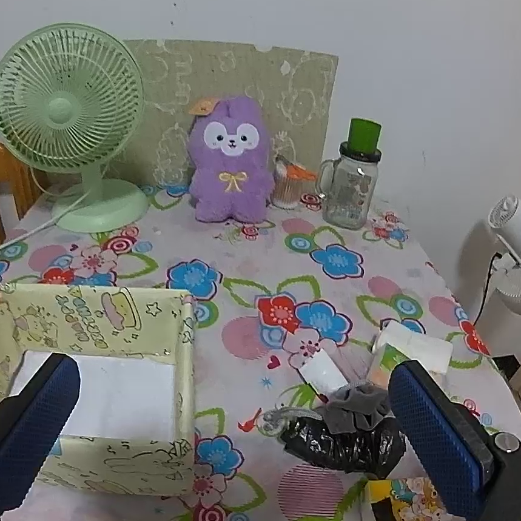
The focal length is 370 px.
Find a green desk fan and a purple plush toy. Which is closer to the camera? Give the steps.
Green desk fan: at (67, 90), depth ≈ 40.2 cm
Purple plush toy: at (232, 184), depth ≈ 59.0 cm
Compare the depths: 40.2 < 59.0
Closer to the camera: green desk fan
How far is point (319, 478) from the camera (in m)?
0.274
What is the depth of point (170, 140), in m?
0.681
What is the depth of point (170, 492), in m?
0.241
